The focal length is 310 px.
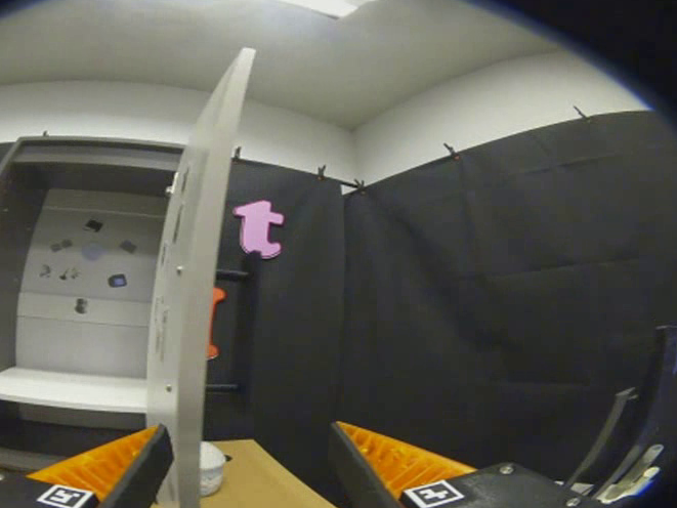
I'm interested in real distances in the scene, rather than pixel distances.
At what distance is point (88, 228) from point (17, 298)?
29.6cm

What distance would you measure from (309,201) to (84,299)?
0.928 metres

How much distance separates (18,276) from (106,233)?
284 mm

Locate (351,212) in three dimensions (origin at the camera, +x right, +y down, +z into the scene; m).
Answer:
(0.071, -0.221, 1.440)

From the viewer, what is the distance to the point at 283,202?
1.205m

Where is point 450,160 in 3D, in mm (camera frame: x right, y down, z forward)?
(496, -464, 1150)

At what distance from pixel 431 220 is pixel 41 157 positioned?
1.220m

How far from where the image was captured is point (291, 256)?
3.755 ft

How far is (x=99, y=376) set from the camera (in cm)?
54.5

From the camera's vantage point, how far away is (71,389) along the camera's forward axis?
1.239ft

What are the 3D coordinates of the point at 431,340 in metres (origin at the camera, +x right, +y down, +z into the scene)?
(0.338, 0.310, 0.998)

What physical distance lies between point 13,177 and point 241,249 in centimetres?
81.1

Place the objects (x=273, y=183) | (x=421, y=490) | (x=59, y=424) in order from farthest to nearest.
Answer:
(x=273, y=183) > (x=59, y=424) > (x=421, y=490)

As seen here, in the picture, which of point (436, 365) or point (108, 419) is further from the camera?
point (436, 365)

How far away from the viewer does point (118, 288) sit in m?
0.659

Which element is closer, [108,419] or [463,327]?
[108,419]

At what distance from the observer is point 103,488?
0.156 ft

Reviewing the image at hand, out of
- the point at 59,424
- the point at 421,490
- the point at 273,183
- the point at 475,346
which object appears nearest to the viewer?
the point at 421,490

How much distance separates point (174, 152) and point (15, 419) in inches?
35.53

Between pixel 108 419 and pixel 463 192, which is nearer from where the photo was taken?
pixel 108 419

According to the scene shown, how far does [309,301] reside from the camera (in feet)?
3.741

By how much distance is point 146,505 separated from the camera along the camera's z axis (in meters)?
0.059

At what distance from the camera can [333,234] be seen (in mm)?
1286
